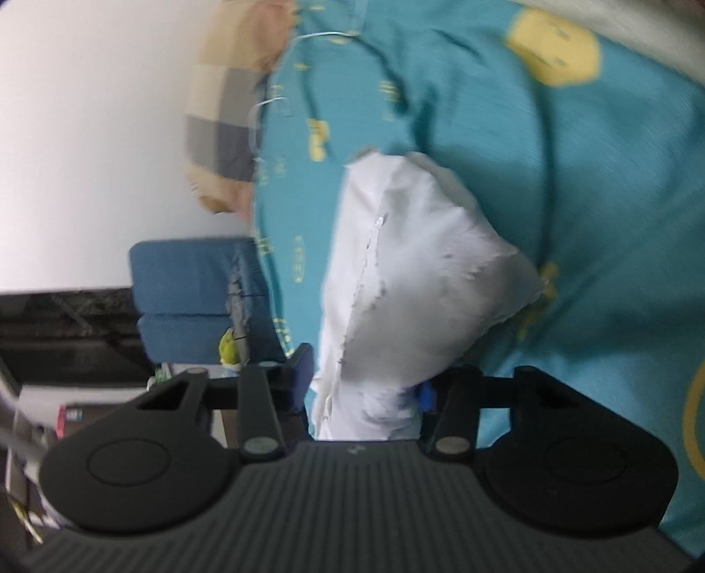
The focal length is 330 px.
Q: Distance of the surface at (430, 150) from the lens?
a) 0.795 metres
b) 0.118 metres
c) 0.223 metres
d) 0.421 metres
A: c)
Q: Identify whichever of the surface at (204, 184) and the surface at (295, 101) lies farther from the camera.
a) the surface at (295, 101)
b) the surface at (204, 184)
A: b)
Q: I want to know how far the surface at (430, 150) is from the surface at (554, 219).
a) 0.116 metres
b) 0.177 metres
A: a)
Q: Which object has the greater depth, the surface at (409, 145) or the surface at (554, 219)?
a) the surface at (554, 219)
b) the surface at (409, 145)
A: b)
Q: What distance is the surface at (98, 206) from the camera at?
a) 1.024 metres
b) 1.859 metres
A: a)
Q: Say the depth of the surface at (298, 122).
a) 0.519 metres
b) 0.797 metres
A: a)
